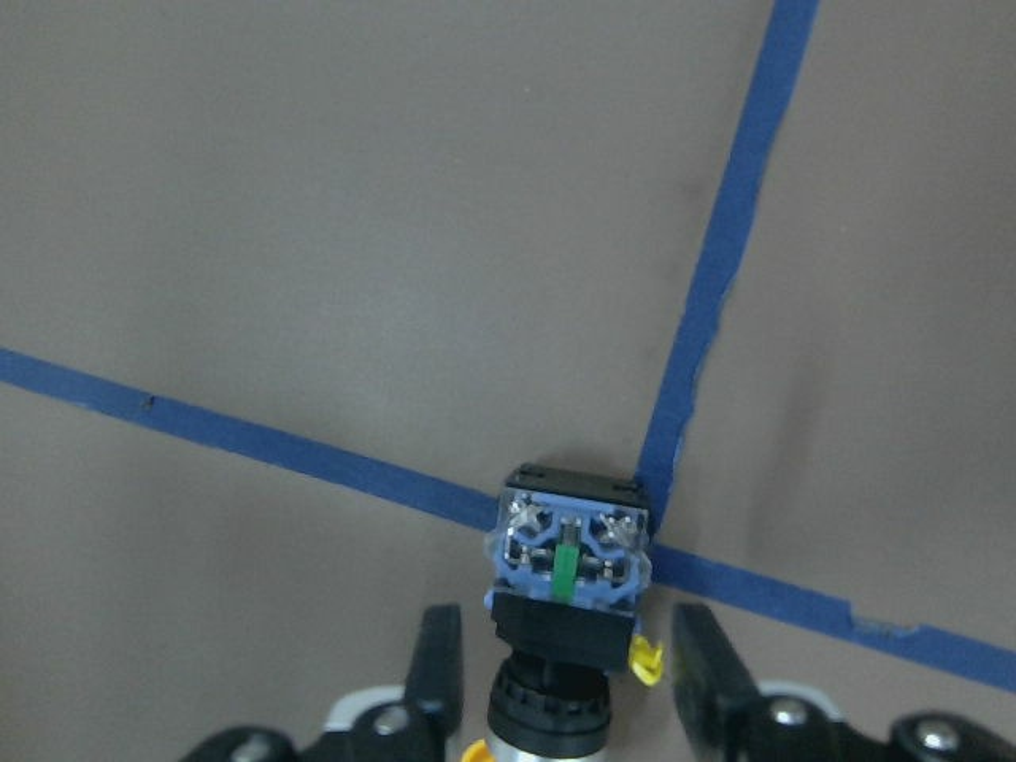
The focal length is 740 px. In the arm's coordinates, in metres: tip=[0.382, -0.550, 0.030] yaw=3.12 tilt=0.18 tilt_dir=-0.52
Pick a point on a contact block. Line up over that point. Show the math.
Contact block: at (569, 558)
Going straight down, the gripper lands at: (566, 646)
Gap right in the picture ~ 0.001 m
Gap up in the picture ~ 0.020 m
Picture right, in the arm's axes = (cos(yaw), sin(yaw)) = (cos(3.12), sin(3.12)) = (-1.000, 0.022)
Picture up, in the arm's axes = (-sin(yaw), cos(yaw)) = (-0.022, -1.000)
Move = gap right * picture right + gap up * picture up = 0.001 * (-1.000, 0.022) + 0.020 * (-0.022, -1.000) = (-0.001, -0.020) m
Goal = tip + move = (0.382, -0.550) + (-0.001, -0.020) = (0.381, -0.570) m
Distance to move = sqrt((-0.001)**2 + (-0.020)**2) = 0.02002 m
Lined up before the move (within 0.02 m)? 0.02002 >= 0.02, so no
